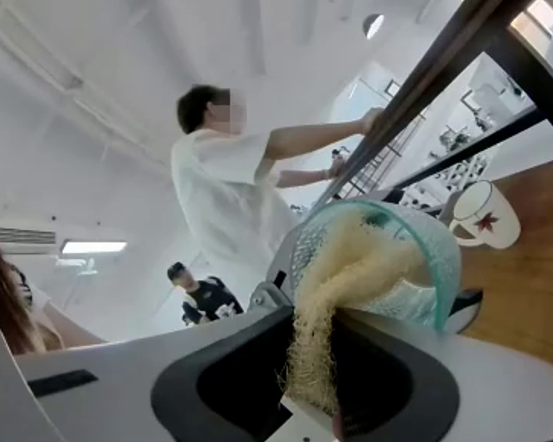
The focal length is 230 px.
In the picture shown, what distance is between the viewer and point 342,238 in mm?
104

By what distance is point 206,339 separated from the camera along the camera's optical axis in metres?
0.079

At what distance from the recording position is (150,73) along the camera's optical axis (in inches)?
99.85

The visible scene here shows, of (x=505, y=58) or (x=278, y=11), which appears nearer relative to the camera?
(x=505, y=58)

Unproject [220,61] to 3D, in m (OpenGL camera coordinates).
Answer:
(-0.960, 2.441, -3.110)

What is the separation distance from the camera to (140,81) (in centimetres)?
251.8

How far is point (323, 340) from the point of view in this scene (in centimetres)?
9.4

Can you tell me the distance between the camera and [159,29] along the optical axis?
212.8cm

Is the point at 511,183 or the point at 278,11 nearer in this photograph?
the point at 511,183

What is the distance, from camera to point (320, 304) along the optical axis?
0.097m

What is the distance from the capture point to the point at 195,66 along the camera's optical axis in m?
2.888

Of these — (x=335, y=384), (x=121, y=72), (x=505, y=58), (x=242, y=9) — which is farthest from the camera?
(x=242, y=9)

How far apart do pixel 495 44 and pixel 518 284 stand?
1.221ft

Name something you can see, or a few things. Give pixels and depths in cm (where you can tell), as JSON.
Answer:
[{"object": "beige loofah scrubber", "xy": [328, 314], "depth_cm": 9.6}, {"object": "cup", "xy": [428, 269]}]

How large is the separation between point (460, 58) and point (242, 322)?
1.632ft

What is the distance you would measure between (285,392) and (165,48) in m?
3.525

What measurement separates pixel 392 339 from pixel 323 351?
34 millimetres

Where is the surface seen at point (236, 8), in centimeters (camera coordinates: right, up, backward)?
(-67.9, 294.2, -248.1)
